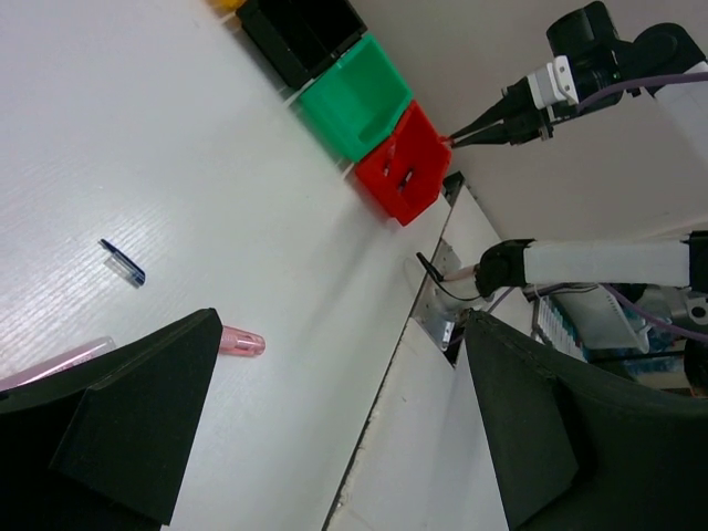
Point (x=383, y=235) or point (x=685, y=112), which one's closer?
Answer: Of point (x=685, y=112) and point (x=383, y=235), nearest the camera position is point (x=685, y=112).
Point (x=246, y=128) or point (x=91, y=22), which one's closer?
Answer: Of point (x=91, y=22) and point (x=246, y=128), nearest the camera position is point (x=91, y=22).
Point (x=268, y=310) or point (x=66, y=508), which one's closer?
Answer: Of point (x=66, y=508) and point (x=268, y=310), nearest the camera position is point (x=66, y=508).
